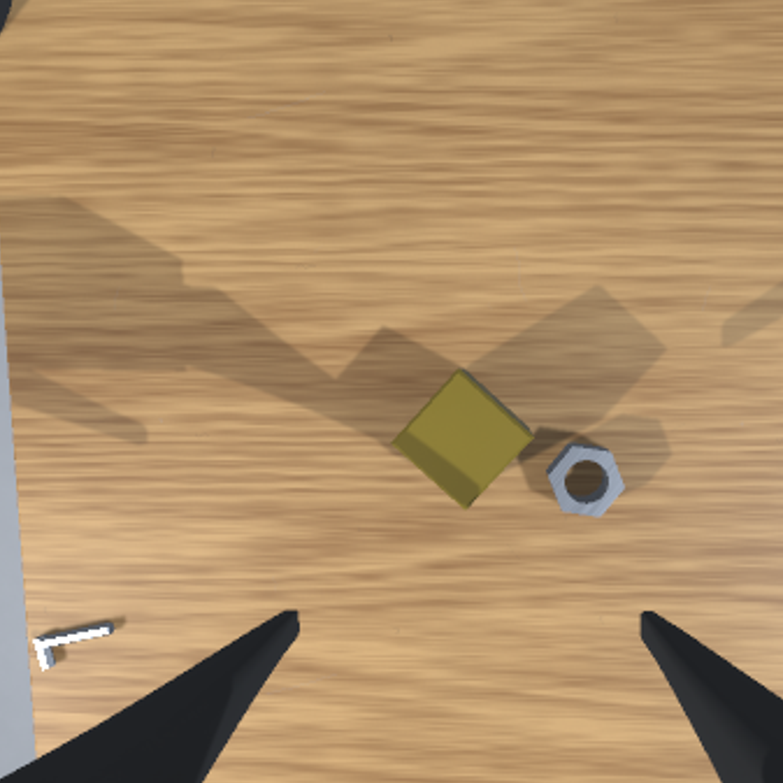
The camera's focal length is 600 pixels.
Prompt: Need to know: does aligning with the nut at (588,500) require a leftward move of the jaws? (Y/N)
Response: N.

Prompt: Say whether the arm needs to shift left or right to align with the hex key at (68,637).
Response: left

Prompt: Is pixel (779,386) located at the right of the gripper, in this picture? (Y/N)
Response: Y.

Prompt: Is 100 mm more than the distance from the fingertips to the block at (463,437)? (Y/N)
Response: Y.

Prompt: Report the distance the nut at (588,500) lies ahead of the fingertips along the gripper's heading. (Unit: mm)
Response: 77

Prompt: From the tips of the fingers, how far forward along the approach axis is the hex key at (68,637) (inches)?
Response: 3.4

